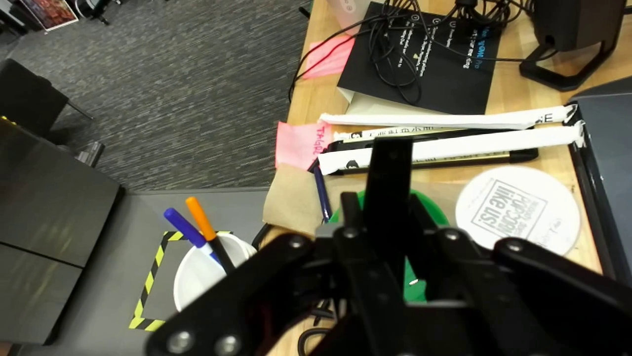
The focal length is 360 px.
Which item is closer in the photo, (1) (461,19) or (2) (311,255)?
(2) (311,255)

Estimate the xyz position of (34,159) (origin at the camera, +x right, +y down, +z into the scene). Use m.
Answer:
(-1.305, -0.086, 1.679)

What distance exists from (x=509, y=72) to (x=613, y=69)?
0.309 ft

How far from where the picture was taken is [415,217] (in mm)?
146

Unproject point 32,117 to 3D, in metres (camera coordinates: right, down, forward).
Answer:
(-1.576, -0.336, 2.011)

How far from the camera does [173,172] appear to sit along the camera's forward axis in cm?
205.8

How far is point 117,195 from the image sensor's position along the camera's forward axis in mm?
2174

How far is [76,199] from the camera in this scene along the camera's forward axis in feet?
6.102

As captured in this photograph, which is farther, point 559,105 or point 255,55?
point 255,55

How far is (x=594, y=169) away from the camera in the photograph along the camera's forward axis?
328 mm

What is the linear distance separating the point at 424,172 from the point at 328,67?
9.20 inches

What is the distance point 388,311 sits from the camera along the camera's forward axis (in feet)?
0.267

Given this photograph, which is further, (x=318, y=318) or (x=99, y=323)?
(x=99, y=323)

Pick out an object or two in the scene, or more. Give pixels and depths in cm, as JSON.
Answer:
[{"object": "partly hidden green bowl", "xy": [414, 291], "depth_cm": 33.6}]

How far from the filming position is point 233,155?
1.910 m

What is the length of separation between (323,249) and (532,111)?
1.116ft

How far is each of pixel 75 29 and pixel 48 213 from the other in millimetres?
3130

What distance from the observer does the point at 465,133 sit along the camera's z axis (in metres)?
0.378
